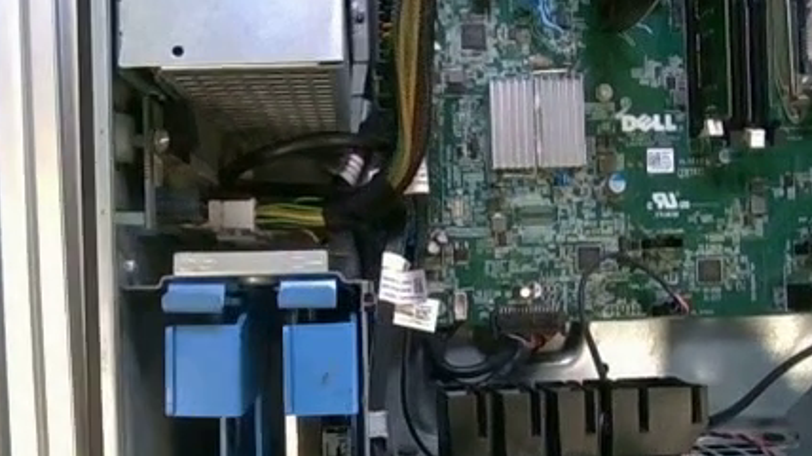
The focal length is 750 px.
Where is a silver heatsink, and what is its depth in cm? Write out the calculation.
Location: (535, 109)
Edge pixels: (536, 75), (540, 168)
Size in pixels = sqrt((540 - 536)^2 + (168 - 75)^2) = 93 px
True size: about 4.4 cm
Depth = focal length * true size / size in pixels = 750 * 4.4 / 93 = 35.5 cm
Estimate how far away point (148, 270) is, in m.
0.228
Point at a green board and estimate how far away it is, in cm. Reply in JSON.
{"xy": [515, 236], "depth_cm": 35.7}
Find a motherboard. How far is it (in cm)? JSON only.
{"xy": [691, 86], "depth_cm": 35.5}
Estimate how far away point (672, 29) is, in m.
0.358
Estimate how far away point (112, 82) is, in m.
0.207
